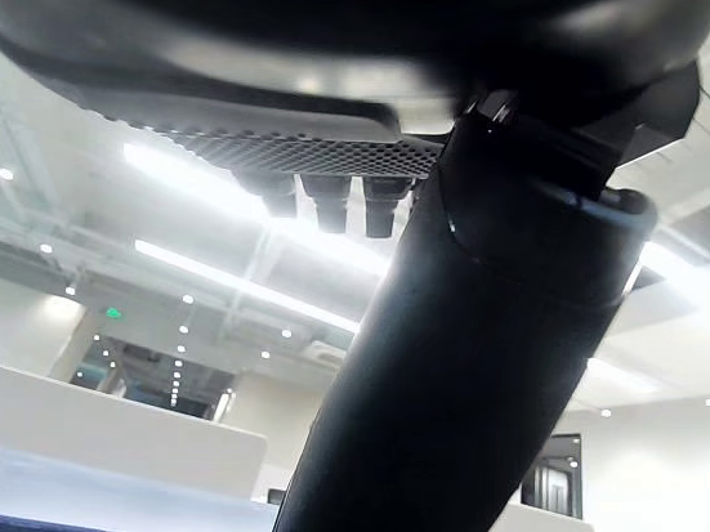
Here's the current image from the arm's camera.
The point at <281, 527> is how far from the camera? Answer: I'd estimate 6.6 cm.
So how far is the point at <360, 353> from the point at <442, 85>? Answer: Roughly 3.7 cm in a straight line.
I'm wondering how far the point at <629, 115> is from the point at <281, 527>. Answer: Around 8.2 cm.
What's the range from the camera to the point at <260, 160>? Answer: The camera is 8.9 cm from the point at <260, 160>.
